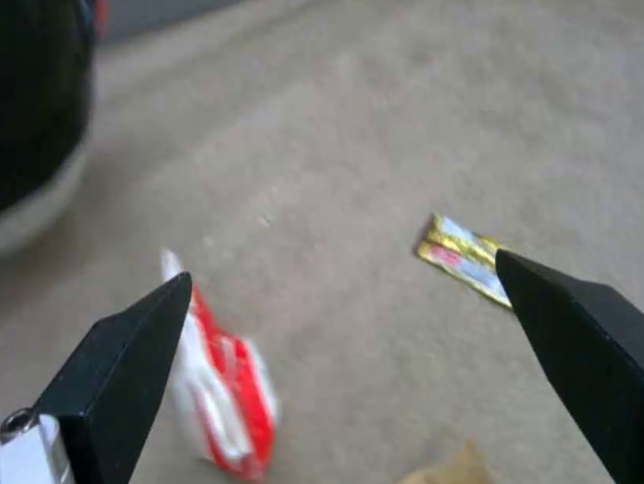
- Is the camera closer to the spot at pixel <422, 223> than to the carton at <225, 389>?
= No.
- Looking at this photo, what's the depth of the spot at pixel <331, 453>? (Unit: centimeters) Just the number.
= 31
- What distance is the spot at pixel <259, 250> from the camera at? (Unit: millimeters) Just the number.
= 434
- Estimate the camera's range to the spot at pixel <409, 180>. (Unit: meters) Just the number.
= 0.51
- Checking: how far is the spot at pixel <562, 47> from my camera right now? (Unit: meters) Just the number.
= 0.76
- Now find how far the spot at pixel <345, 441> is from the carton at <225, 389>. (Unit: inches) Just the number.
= 4
